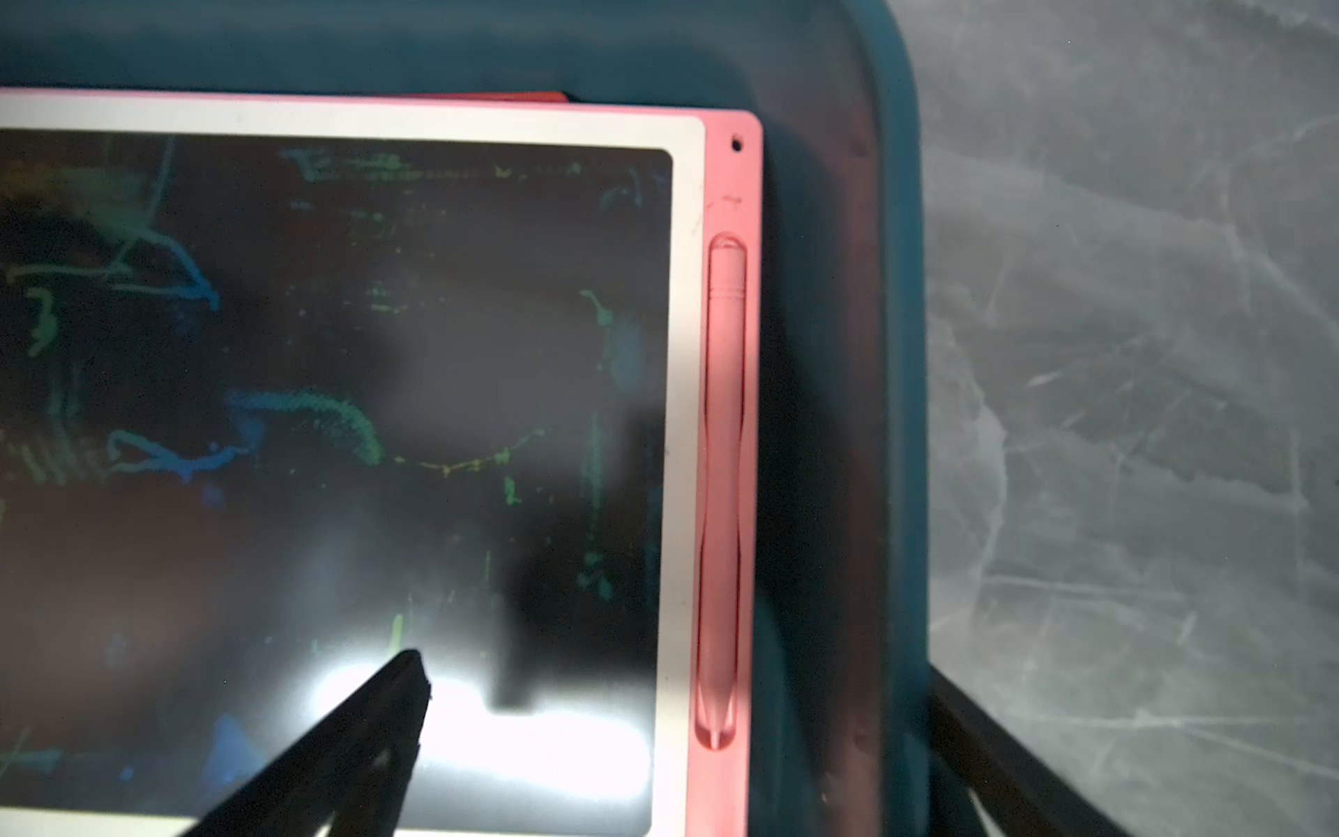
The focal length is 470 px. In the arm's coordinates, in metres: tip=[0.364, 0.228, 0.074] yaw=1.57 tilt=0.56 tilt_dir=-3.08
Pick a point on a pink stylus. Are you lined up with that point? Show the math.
Pink stylus: at (718, 632)
Going straight down, the gripper lands at: (661, 637)
Offset right in the picture ≈ 0.015 m
Offset up in the picture ≈ 0.001 m
Picture right, in the arm's axes = (cos(yaw), sin(yaw)) = (cos(1.57), sin(1.57)) = (0.001, 1.000)
Picture up, in the arm's axes = (-sin(yaw), cos(yaw)) = (-1.000, 0.001)
Move = offset right × picture right + offset up × picture up = 0.015 × (0.001, 1.000) + 0.001 × (-1.000, 0.001) = (-0.001, 0.015) m
Target = tip + move = (0.364, 0.228) + (-0.001, 0.015) = (0.363, 0.243) m
Length of the move = √((-0.001)² + 0.015²) = 0.015 m
Lined up (within 0.02 m)? 0.015 < 0.02, so yes
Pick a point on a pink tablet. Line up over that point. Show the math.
Pink tablet: at (379, 344)
Going straight down, the gripper lands at: (661, 637)
Offset right in the picture ≈ -0.073 m
Offset up in the picture ≈ 0.067 m
Picture right, in the arm's axes = (cos(yaw), sin(yaw)) = (cos(1.57), sin(1.57)) = (0.001, 1.000)
Picture up, in the arm's axes = (-sin(yaw), cos(yaw)) = (-1.000, 0.001)
Move = offset right × picture right + offset up × picture up = -0.073 × (0.001, 1.000) + 0.067 × (-1.000, 0.001) = (-0.067, -0.073) m
Target = tip + move = (0.364, 0.228) + (-0.067, -0.073) = (0.297, 0.155) m
Length of the move = √((-0.067)² + (-0.073)²) = 0.099 m
Lined up before the move (within 0.02 m)? 0.099 ≥ 0.02, so no
